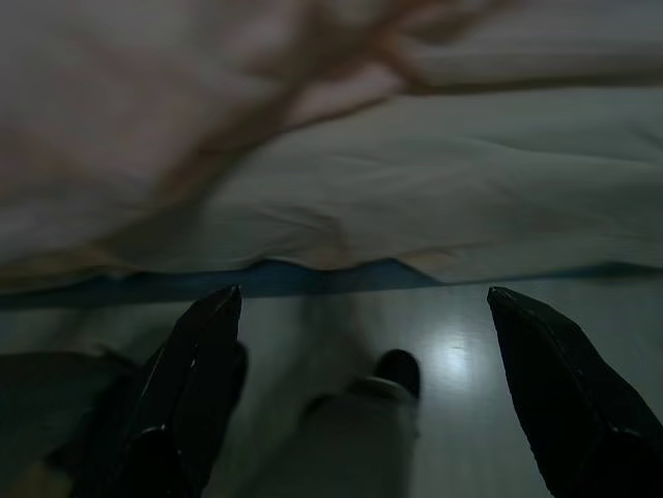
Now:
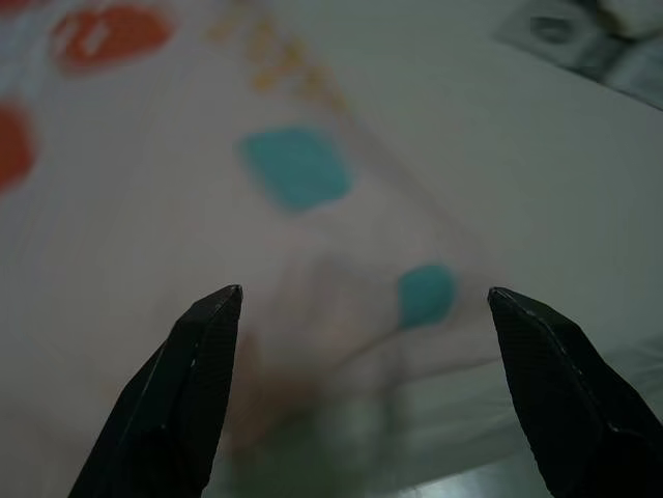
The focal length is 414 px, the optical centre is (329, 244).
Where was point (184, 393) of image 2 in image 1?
on the gripper
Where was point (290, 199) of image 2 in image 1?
out of view
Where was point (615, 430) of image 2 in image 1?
on the gripper
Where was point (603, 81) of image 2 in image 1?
out of view
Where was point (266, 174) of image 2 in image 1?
out of view
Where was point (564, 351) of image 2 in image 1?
on the gripper
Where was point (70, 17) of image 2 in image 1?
out of view
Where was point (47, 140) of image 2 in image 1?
out of view
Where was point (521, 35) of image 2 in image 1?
out of view
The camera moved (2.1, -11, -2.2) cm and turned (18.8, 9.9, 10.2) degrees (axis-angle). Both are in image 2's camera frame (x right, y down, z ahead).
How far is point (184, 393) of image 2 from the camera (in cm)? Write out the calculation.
Match in image 1: it moves with the camera, so can't triangulate
Depth ≈ 7.0 cm
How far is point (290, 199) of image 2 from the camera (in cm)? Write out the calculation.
Match in image 1: out of view, so can't triangulate
Depth ≈ 19.6 cm
